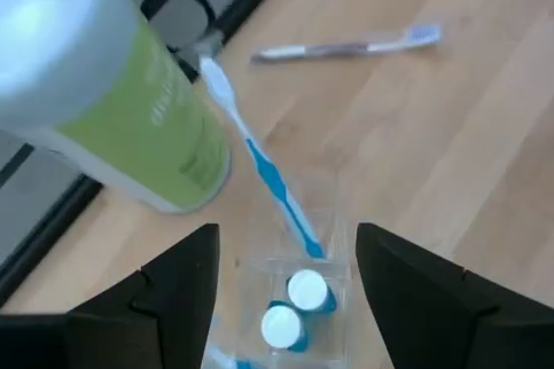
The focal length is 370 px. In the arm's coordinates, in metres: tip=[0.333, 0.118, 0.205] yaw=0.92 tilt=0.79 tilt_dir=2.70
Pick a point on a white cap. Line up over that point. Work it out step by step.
White cap: at (280, 321)
Going straight down, the gripper lands at: (312, 285)
Error right in the image ≈ -0.019 m
Error up in the image ≈ -0.020 m
Image right, in the arm's axes = (cos(yaw), sin(yaw)) = (cos(0.92), sin(0.92)) = (0.606, 0.796)
Image up, in the arm's axes = (-sin(yaw), cos(yaw)) = (-0.796, 0.606)
Move = error right · image right + error up · image up = -0.019 · (0.606, 0.796) + (-0.020) · (-0.796, 0.606) = (0.004, -0.027) m
New position = tip + move = (0.333, 0.118) + (0.004, -0.027) = (0.337, 0.091) m
Length of the move = √(0.004² + (-0.027)²) = 0.027 m
Lined up before the move (within 0.02 m)? 0.027 ≥ 0.02, so no
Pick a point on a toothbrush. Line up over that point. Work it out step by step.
Toothbrush: at (217, 80)
Going straight down, the gripper lands at: (312, 285)
Error right in the image ≈ -0.044 m
Error up in the image ≈ 0.109 m
Image right, in the arm's axes = (cos(yaw), sin(yaw)) = (cos(0.92), sin(0.92)) = (0.606, 0.796)
Image up, in the arm's axes = (-sin(yaw), cos(yaw)) = (-0.796, 0.606)
Move = error right · image right + error up · image up = -0.044 · (0.606, 0.796) + 0.109 · (-0.796, 0.606) = (-0.113, 0.031) m
New position = tip + move = (0.333, 0.118) + (-0.113, 0.031) = (0.220, 0.149) m
Length of the move = √((-0.113)² + 0.031²) = 0.117 m
Lined up before the move (within 0.02 m)? 0.117 ≥ 0.02, so no
